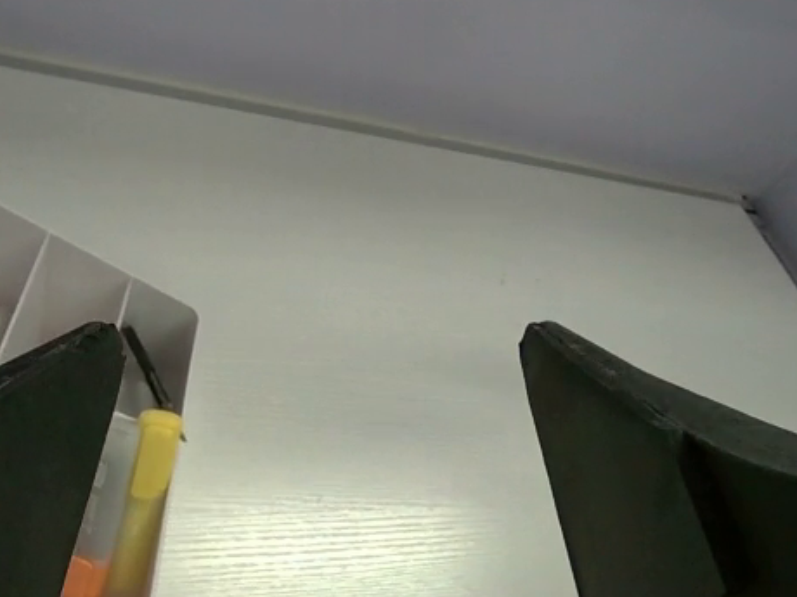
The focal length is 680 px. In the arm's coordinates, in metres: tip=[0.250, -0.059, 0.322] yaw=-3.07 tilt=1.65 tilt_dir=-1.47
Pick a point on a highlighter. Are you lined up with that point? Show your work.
Highlighter: pixel (123, 596)
Spot straight below the gripper: below the picture
Offset right in the picture ~ -0.021 m
Offset up in the picture ~ 0.018 m
Picture right, in the arm's axes = (cos(yaw), sin(yaw)) = (cos(-3.07), sin(-3.07)) = (-0.997, -0.072)
Picture up, in the arm's axes = (-sin(yaw), cos(yaw)) = (0.072, -0.997)
Move = offset right * picture right + offset up * picture up = -0.021 * (-0.997, -0.072) + 0.018 * (0.072, -0.997) = (0.022, -0.016) m
Target = tip + move = (0.250, -0.059) + (0.022, -0.016) = (0.272, -0.075) m
Distance to move = sqrt(0.022**2 + (-0.016)**2) = 0.027 m
Lined up (within 0.02 m)? 0.027 >= 0.02, so no
